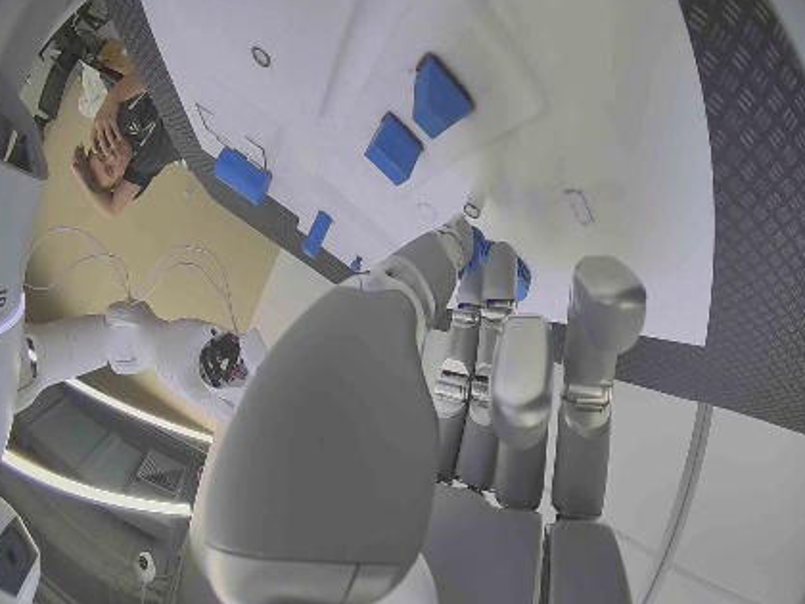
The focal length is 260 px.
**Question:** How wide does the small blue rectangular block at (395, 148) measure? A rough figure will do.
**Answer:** roughly 22 mm

